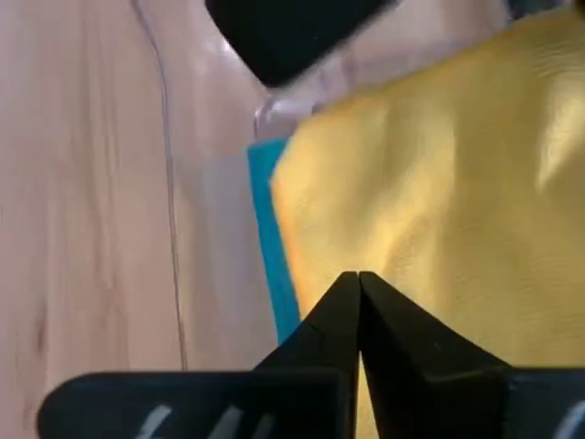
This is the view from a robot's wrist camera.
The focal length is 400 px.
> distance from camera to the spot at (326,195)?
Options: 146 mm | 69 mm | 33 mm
146 mm
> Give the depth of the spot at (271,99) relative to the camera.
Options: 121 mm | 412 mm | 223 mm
223 mm
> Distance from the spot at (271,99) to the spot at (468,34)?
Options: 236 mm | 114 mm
114 mm
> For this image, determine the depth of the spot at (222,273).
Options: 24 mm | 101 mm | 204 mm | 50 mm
204 mm
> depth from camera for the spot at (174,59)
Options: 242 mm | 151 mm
242 mm
